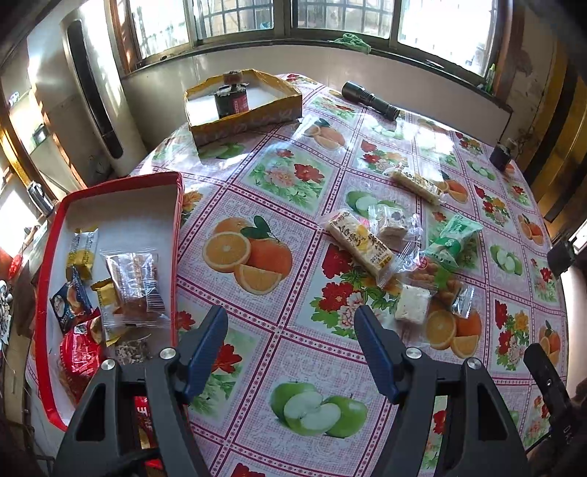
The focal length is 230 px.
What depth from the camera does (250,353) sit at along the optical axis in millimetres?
181

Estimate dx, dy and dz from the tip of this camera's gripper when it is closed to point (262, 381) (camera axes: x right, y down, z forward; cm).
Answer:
(-2.4, 8.0, 4.1)

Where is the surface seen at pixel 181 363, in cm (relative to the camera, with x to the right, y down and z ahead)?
(-4.0, 4.2, 6.8)

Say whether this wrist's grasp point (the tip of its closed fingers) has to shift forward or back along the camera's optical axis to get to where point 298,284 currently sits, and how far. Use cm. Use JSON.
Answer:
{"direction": "forward", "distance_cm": 8.8}

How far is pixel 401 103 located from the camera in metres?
0.90

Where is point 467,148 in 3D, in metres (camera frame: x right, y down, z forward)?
(0.443, -0.251, 0.396)

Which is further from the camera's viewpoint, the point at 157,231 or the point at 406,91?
the point at 406,91

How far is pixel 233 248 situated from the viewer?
0.723 ft

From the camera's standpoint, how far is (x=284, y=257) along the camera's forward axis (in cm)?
22.9

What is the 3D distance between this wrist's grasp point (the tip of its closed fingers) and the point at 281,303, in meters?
0.08

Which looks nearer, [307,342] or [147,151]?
[307,342]

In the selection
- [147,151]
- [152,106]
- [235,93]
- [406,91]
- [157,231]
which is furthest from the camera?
[147,151]

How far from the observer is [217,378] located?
166 millimetres

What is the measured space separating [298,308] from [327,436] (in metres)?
0.12

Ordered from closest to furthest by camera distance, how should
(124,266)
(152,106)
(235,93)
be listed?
(124,266), (235,93), (152,106)

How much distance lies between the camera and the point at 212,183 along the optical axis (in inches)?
9.88

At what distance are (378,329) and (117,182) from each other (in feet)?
0.95

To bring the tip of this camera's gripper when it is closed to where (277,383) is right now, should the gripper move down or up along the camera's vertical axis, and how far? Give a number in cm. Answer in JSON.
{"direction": "down", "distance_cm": 8.2}

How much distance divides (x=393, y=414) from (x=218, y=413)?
156 millimetres

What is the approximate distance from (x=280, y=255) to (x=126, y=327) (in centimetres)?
16.5

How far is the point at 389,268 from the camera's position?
216 millimetres

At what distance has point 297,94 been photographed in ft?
0.97

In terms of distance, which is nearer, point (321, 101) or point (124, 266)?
point (124, 266)

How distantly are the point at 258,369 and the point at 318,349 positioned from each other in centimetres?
5.6

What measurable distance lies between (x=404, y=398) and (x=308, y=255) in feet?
0.61

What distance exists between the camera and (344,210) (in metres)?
0.25

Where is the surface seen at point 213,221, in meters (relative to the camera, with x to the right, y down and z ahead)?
(-0.081, -0.029, 0.228)
